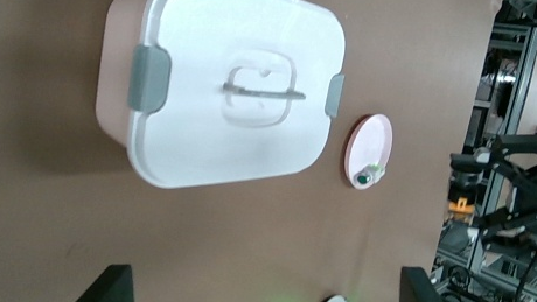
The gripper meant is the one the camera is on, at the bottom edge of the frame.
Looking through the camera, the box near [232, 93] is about 53.0 centimeters away.
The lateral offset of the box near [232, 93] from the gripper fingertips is 6.2 centimeters left.
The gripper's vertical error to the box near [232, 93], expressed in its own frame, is 6.1 centimeters up.
